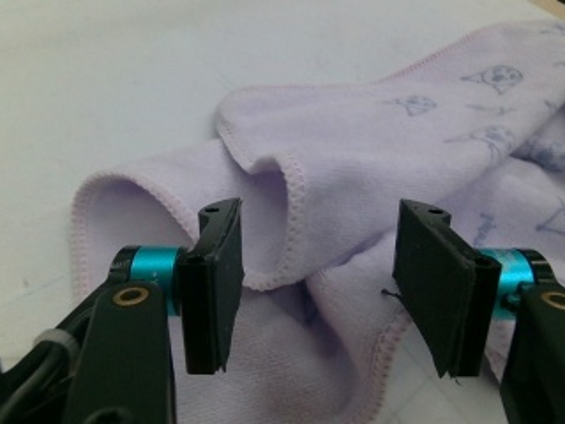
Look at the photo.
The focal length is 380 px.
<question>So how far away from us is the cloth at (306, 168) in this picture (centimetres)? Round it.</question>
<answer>about 11 cm</answer>
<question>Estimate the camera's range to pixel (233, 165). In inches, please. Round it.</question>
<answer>about 6 in</answer>
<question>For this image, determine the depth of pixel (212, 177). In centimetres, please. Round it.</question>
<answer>about 14 cm</answer>
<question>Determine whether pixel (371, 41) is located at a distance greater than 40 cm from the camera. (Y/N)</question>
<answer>N</answer>
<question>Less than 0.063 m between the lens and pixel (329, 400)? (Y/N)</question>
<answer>N</answer>
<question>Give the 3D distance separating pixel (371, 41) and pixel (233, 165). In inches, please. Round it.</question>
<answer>about 7 in</answer>
